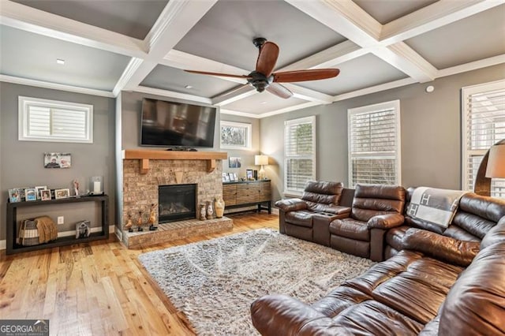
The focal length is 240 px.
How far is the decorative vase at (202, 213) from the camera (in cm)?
496.5
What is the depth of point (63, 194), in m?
4.129
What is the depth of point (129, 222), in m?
4.211
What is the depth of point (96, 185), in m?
4.504
